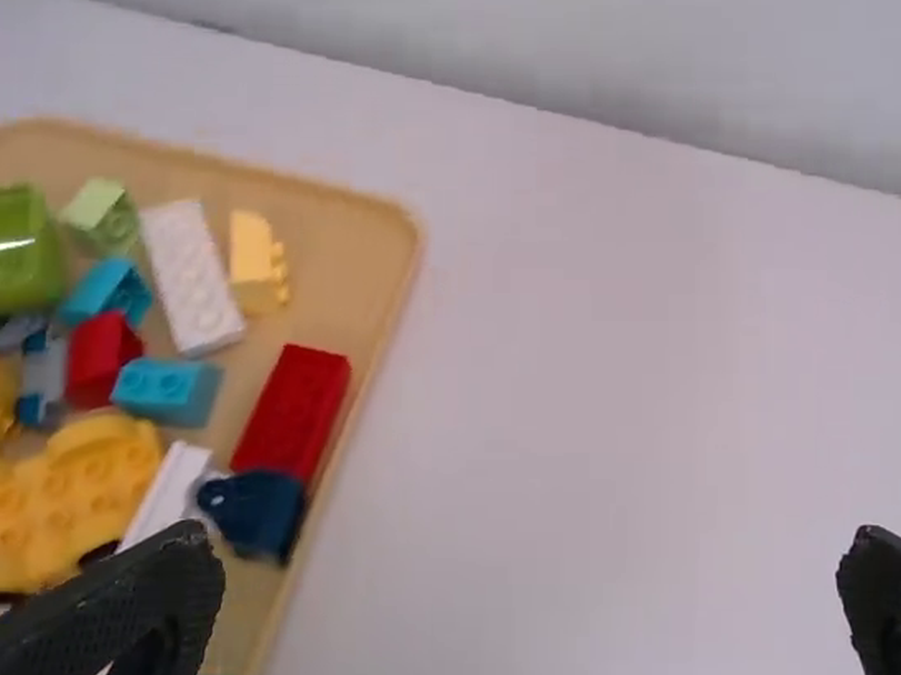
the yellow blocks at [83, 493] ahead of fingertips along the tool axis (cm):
13.4
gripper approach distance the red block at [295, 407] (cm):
17.5
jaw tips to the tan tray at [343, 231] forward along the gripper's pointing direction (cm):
29.1
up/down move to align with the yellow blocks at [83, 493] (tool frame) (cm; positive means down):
10.3
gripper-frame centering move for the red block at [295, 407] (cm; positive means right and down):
-10.4, 8.8
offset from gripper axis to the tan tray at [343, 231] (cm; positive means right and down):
-10.6, 4.2
